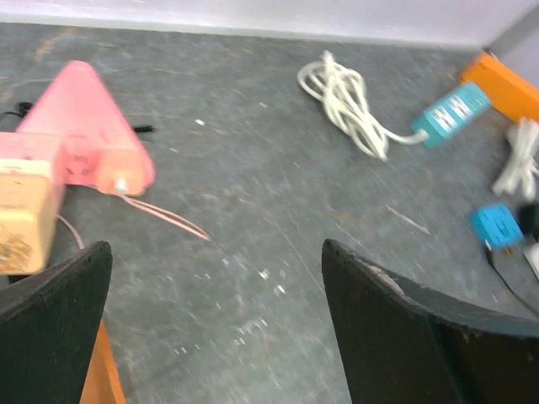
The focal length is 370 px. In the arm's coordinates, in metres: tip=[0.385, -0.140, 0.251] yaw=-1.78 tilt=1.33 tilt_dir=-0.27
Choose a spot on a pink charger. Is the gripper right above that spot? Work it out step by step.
Pink charger: pixel (13, 153)
Going straight down, the gripper lands at: (154, 321)
Offset right in the picture ≈ -0.132 m
Offset up in the picture ≈ 0.115 m
Picture right, in the arm's axes = (cos(yaw), sin(yaw)) = (cos(-1.78), sin(-1.78)) = (-0.208, -0.978)
Picture up, in the arm's axes = (-sin(yaw), cos(yaw)) = (0.978, -0.208)
Move = offset right × picture right + offset up × picture up = -0.132 × (-0.208, -0.978) + 0.115 × (0.978, -0.208) = (0.140, 0.105) m
Goal = tip + move = (0.385, -0.140) + (0.140, 0.105) = (0.525, -0.035) m
Distance to move = √(0.140² + 0.105²) = 0.175 m
Lined up (within 0.02 m)? 0.175 ≥ 0.02, so no
